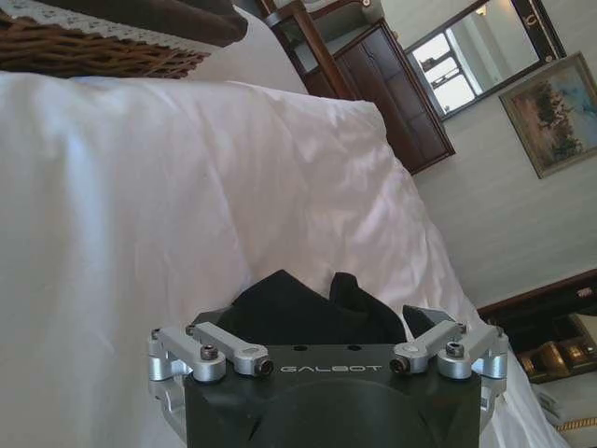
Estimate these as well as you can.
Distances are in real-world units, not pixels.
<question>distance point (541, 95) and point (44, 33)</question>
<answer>Around 3.52 m</answer>
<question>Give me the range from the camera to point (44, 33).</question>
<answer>Around 0.24 m</answer>
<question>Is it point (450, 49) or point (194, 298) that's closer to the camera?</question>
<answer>Point (194, 298)</answer>
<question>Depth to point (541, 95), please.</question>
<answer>Around 2.91 m</answer>
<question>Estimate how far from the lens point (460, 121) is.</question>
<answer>Around 3.14 m</answer>
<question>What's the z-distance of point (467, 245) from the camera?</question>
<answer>Around 3.43 m</answer>
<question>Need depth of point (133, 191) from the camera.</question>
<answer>Around 0.19 m</answer>
